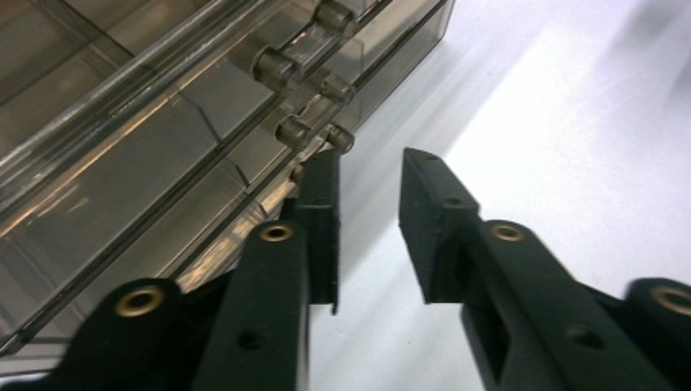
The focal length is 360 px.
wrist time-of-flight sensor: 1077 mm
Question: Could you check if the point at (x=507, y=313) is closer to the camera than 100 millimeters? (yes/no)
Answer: Yes.

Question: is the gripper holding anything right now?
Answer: No, the jaws are open with nothing between them.

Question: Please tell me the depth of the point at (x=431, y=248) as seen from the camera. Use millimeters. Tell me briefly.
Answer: Estimated at 86 millimeters.

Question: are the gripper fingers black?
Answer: Yes, they're black.

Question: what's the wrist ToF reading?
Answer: The wrist time-of-flight sensor reads 1077 mm.

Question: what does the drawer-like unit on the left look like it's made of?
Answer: It looks like clear, smoky-tinted plastic.

